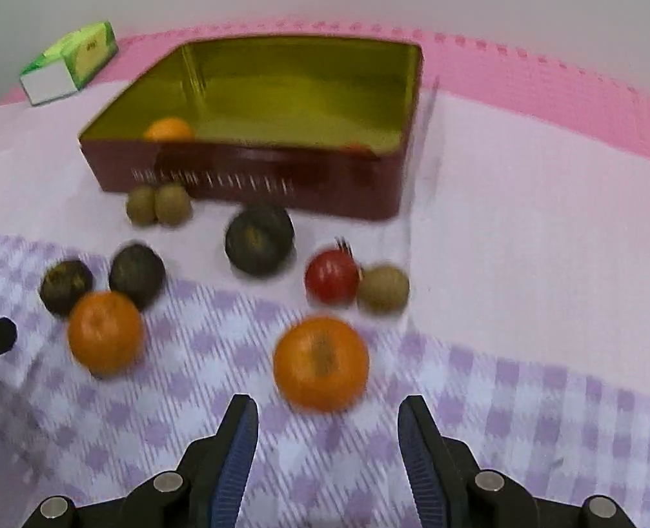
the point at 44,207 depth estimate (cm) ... 27.9
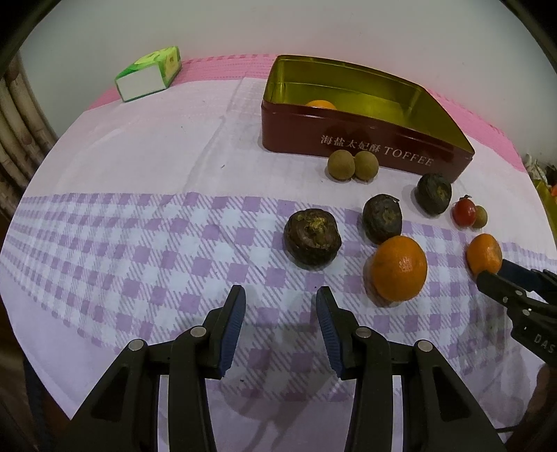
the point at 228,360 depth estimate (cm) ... 7.4
